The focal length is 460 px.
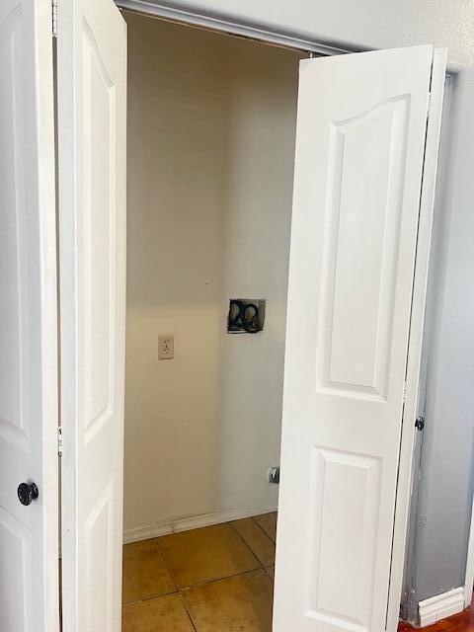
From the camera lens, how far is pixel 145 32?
79.9 inches

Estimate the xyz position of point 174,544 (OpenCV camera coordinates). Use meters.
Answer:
(-0.31, 1.14, 2.32)

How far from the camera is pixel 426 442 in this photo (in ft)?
5.76

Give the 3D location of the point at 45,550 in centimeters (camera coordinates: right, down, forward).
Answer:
(-40, 49, 97)

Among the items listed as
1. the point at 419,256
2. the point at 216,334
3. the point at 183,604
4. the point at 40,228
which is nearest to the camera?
the point at 40,228

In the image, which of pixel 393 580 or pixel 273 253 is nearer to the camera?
pixel 393 580

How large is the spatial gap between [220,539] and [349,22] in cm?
230

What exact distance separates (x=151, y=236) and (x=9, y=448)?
130 cm

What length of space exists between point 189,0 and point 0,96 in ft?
1.81

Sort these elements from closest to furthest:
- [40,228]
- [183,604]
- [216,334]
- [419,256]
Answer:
[40,228], [419,256], [183,604], [216,334]

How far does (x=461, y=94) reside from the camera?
1.60 meters

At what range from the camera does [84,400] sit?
39.8 inches

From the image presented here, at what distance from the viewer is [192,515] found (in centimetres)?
245

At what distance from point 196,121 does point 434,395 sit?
1587mm

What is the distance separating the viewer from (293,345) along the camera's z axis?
1.48 meters

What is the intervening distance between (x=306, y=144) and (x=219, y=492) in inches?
73.4

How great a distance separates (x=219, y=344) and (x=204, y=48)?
1.40 metres

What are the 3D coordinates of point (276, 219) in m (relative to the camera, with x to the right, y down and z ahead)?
(0.21, -0.50, 2.43)

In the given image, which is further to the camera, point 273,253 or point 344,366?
point 273,253

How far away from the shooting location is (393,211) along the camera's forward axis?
1360 millimetres

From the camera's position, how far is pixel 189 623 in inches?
71.3

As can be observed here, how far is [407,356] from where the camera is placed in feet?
4.56
